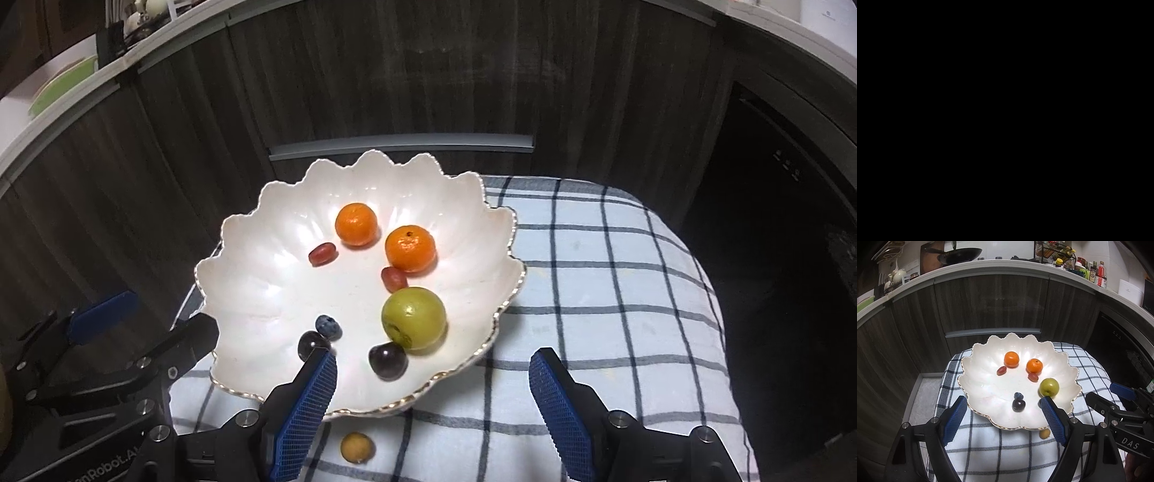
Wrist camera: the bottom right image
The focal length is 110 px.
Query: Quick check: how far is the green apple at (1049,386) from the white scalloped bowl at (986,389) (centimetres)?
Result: 14.7 centimetres
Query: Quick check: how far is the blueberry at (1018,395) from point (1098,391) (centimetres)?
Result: 27.2 centimetres
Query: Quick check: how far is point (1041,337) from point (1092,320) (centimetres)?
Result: 41.2 centimetres
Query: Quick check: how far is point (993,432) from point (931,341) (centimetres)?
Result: 68.9 centimetres
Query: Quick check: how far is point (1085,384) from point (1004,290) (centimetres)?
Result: 53.3 centimetres
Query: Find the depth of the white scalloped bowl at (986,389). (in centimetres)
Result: 27.3 centimetres
